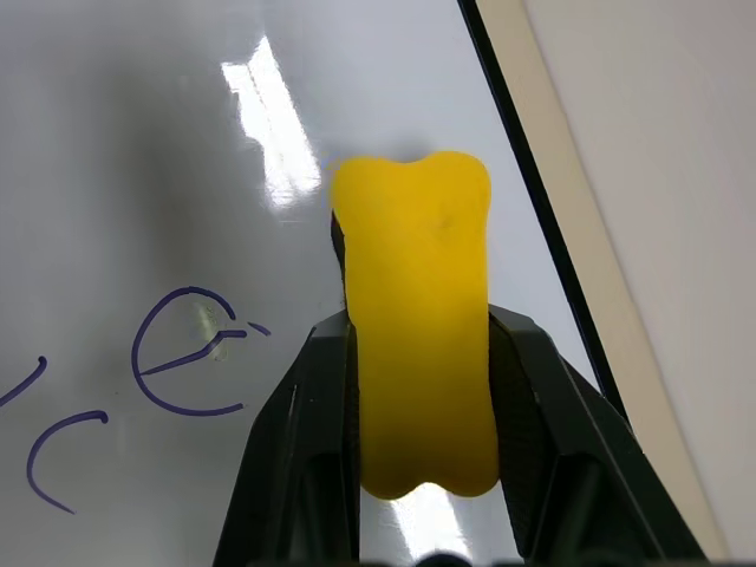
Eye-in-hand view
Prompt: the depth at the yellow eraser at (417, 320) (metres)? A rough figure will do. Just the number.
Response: 0.09

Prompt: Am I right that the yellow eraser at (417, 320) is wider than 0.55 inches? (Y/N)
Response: Y.

